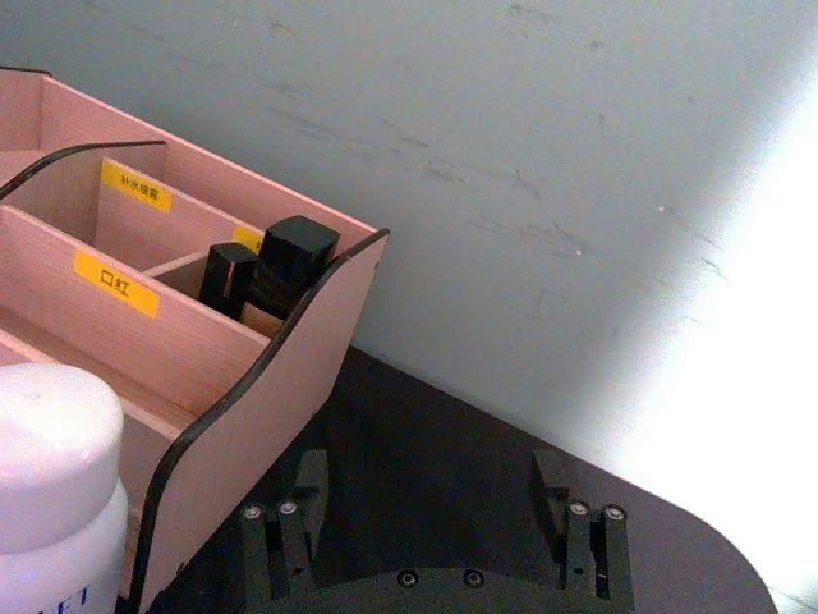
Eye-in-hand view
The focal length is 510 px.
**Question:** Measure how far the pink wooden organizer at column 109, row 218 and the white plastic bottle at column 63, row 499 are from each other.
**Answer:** 0.249 m.

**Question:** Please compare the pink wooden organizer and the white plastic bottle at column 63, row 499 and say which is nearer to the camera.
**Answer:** The white plastic bottle.

